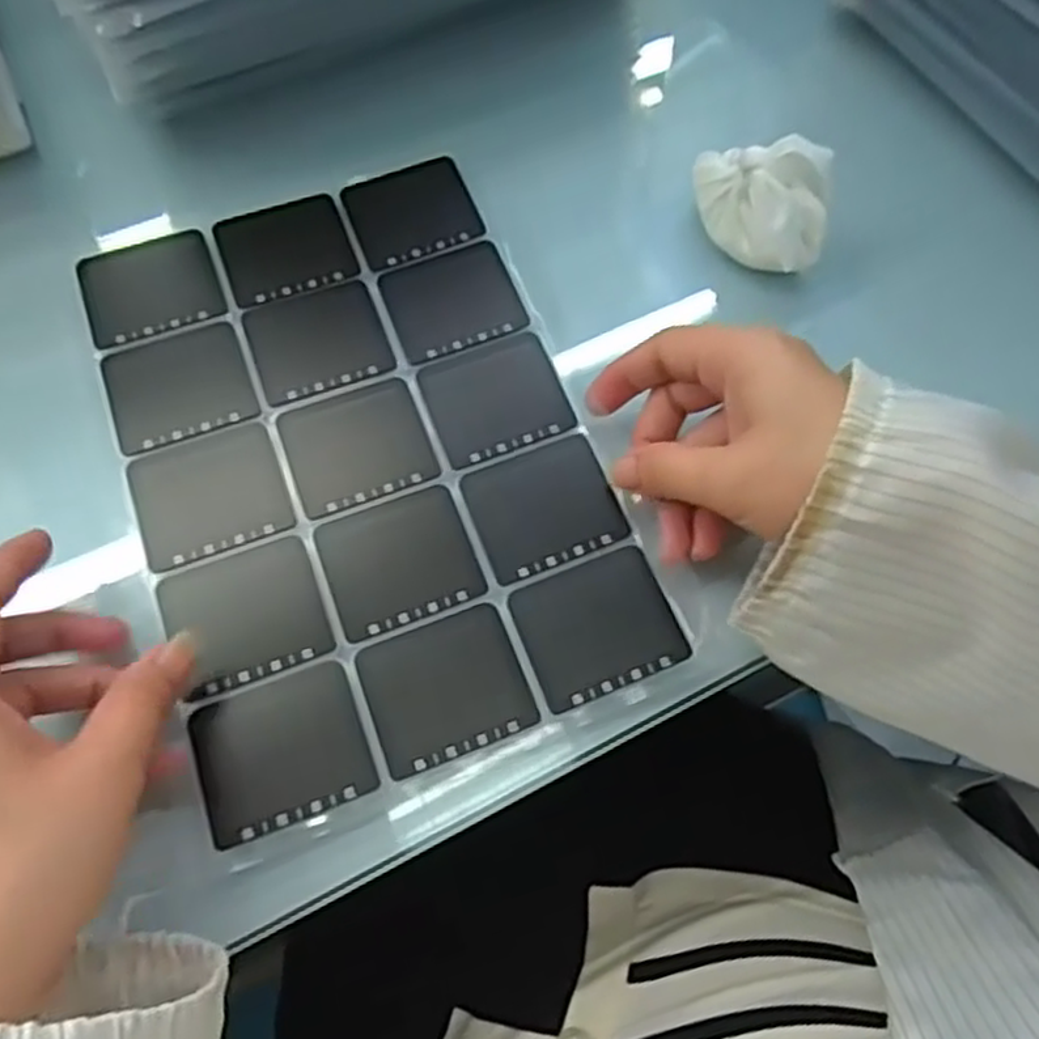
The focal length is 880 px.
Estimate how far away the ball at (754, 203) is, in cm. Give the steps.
Edges: (694, 196), (830, 196)
Actual span ≈ 5.9 cm
Apparent span = 830 - 694 = 136 px
Distance = focal length * actual span / apparent span = 880 * 5.9 / 136 = 38.2 cm
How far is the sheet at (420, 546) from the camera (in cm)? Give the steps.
Edges: (293, 200), (451, 762)
Actual span ≈ 23.3 cm
Apparent span = sqrt((451 - 293)^2 + (762 - 200)^2) = 584 px
Distance = focal length * actual span / apparent span = 880 * 23.3 / 584 = 35.1 cm
